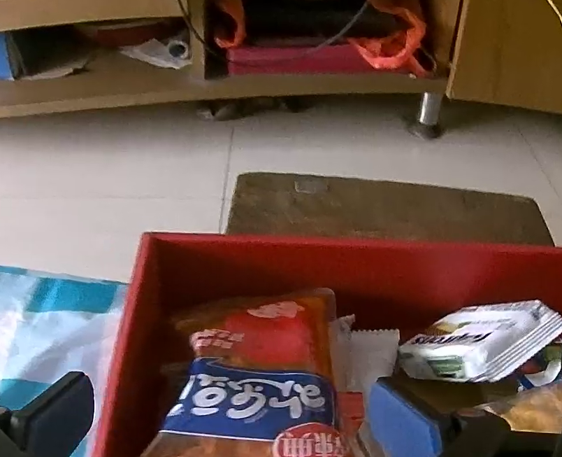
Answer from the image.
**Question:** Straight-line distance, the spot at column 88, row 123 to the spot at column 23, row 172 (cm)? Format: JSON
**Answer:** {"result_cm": 16.8}

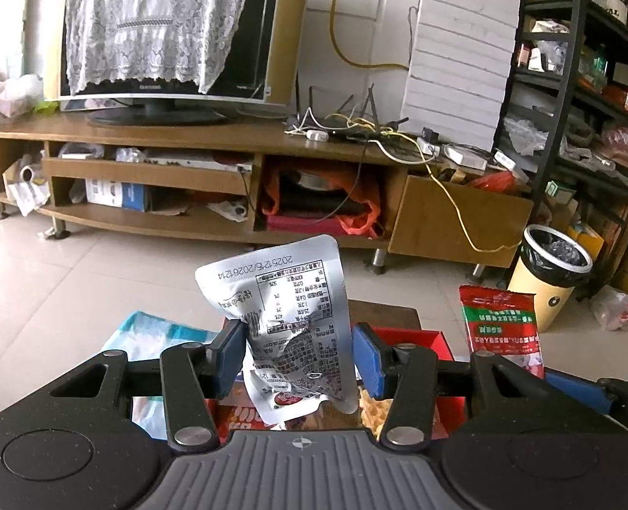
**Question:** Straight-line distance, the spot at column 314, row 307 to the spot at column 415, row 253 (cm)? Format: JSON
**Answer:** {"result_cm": 92.9}

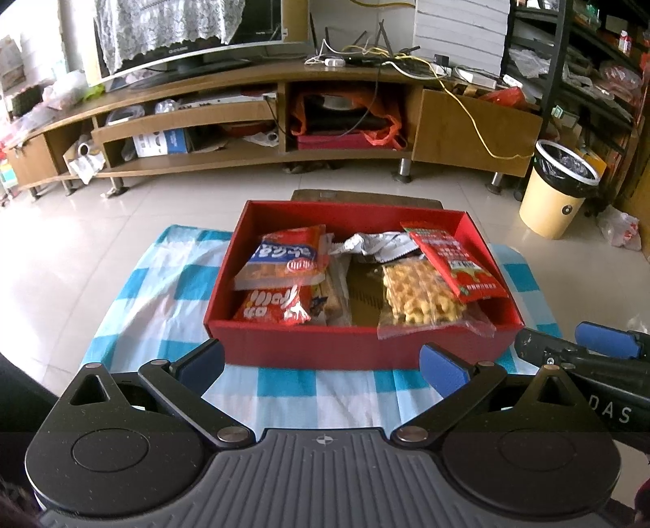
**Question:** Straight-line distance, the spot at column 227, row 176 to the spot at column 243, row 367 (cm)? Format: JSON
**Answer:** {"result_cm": 90.8}

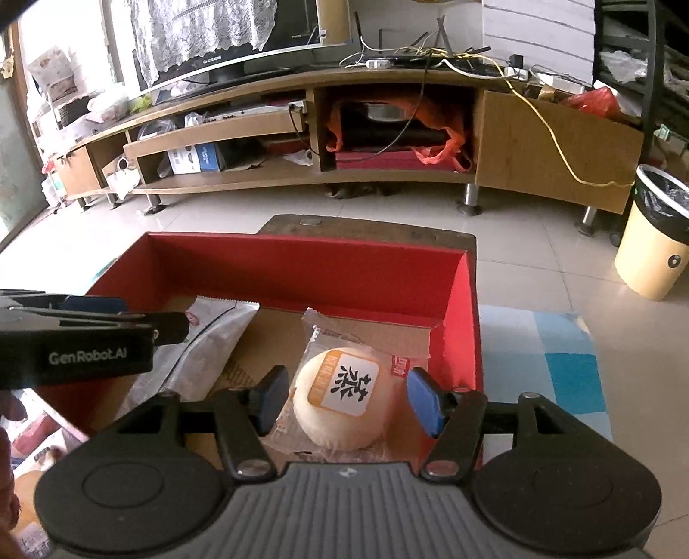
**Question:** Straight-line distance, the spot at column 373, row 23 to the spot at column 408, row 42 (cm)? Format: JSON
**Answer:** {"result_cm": 13.1}

